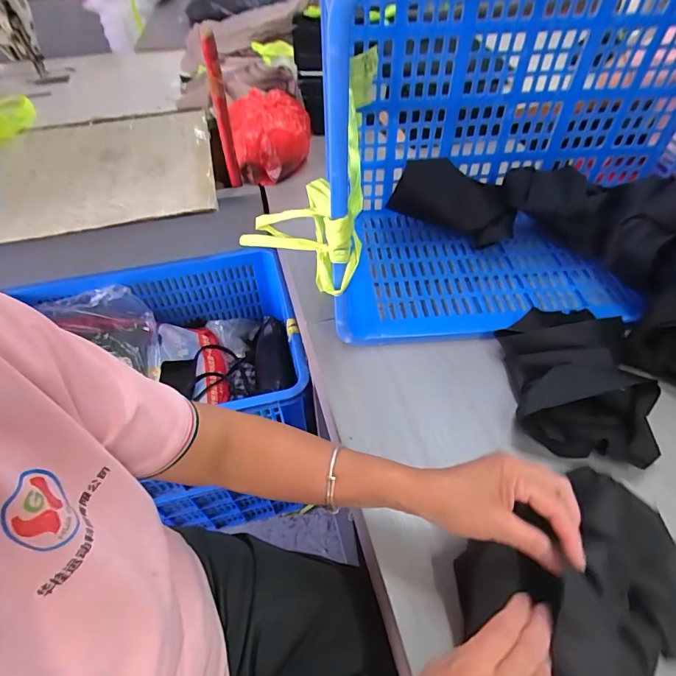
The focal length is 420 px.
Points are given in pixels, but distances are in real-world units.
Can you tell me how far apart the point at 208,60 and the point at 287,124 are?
0.21 m

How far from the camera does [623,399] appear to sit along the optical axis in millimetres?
494

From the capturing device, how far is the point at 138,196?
0.81m

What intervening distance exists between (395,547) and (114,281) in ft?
2.51

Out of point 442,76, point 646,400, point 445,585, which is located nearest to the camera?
point 445,585

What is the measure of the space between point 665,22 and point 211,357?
0.99 metres

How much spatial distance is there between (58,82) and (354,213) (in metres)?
1.25

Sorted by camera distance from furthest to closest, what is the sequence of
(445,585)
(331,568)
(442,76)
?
(442,76), (331,568), (445,585)

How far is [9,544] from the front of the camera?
0.21 meters

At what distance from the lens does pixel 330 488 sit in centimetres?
39.0

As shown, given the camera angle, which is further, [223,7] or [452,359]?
[223,7]

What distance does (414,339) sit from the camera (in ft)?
1.95

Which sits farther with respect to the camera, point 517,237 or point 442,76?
point 517,237

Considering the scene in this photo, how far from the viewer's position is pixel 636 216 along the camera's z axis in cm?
59.1

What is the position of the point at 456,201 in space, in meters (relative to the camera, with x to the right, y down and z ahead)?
(0.197, -0.227, 0.690)

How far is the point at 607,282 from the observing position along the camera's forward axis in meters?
0.64

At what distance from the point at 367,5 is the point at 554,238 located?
17.54 inches

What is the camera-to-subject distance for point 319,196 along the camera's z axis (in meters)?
0.49

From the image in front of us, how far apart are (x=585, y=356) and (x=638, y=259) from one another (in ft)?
0.61

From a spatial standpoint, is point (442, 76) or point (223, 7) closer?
point (442, 76)

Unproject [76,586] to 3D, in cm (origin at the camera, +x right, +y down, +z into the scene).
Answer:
(-15.1, 14.3, 24.0)

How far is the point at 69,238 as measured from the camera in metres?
0.78

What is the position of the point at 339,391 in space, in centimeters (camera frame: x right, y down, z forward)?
(0.3, 7.8, 60.6)
